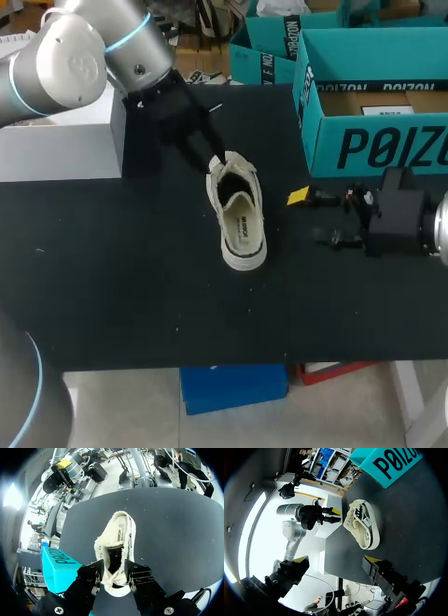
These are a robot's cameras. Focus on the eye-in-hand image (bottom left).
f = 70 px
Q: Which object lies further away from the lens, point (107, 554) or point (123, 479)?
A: Point (123, 479).
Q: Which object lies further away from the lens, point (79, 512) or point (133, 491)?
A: Point (79, 512).
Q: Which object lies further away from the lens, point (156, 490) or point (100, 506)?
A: Point (100, 506).
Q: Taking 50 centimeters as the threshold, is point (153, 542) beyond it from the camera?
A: No.
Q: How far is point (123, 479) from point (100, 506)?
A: 83.8 centimeters.
